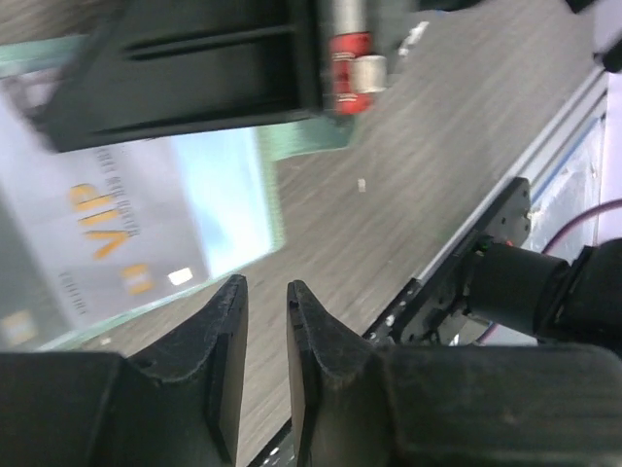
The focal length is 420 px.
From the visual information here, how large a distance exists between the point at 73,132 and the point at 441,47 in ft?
0.766

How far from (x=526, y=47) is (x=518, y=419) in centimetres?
39.2

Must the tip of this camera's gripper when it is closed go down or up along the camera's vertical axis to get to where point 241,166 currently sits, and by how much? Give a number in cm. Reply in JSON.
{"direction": "up", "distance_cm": 4.8}

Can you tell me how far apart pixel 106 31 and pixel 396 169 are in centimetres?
19.4

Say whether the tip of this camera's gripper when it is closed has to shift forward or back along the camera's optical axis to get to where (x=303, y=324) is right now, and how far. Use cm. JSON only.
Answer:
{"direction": "back", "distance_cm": 5.0}

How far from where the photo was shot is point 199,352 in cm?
8.0

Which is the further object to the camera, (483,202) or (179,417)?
(483,202)

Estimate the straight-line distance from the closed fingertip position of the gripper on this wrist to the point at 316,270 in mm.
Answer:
93

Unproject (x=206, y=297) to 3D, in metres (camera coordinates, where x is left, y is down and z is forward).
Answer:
(0.049, 0.029, 0.190)

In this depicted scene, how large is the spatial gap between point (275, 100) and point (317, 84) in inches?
0.61

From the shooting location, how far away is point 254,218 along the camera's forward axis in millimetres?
194

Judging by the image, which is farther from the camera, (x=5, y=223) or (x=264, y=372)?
(x=264, y=372)

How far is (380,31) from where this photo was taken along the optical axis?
0.338ft

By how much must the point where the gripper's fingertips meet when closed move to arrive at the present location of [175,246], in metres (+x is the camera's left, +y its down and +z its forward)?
(0.038, -0.014, 0.017)

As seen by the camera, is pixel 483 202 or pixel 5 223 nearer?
pixel 5 223

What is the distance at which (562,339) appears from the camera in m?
0.287

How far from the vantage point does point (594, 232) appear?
603mm

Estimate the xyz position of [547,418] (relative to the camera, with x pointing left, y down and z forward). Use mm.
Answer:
(-17, 14, 32)

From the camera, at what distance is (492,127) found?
34.4cm

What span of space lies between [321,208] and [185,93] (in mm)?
123

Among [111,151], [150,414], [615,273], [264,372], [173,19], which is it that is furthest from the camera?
[615,273]

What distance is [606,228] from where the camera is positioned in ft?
1.988

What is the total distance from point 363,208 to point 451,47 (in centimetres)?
12.2

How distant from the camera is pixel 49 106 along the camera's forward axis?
113 millimetres

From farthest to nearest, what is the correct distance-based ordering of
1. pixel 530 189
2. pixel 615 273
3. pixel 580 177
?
pixel 580 177 > pixel 530 189 > pixel 615 273

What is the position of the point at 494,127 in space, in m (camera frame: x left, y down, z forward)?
(-0.143, -0.083, 0.345)

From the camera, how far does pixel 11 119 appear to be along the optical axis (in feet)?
0.381
